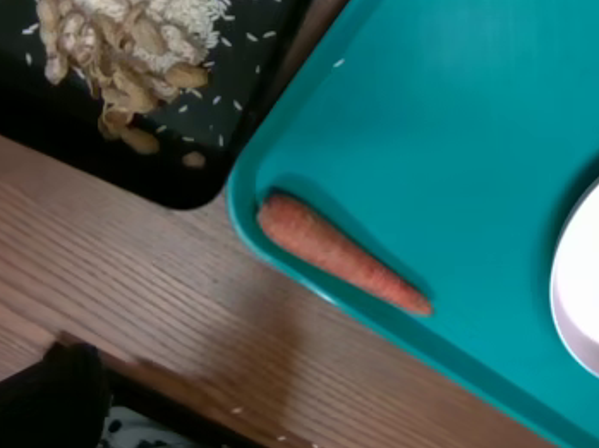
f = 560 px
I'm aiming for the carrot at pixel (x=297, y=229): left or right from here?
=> Left.
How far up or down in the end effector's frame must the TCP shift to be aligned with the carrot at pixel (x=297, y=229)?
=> Down 9.5 centimeters.
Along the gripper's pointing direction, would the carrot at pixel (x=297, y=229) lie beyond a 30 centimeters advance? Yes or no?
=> No.
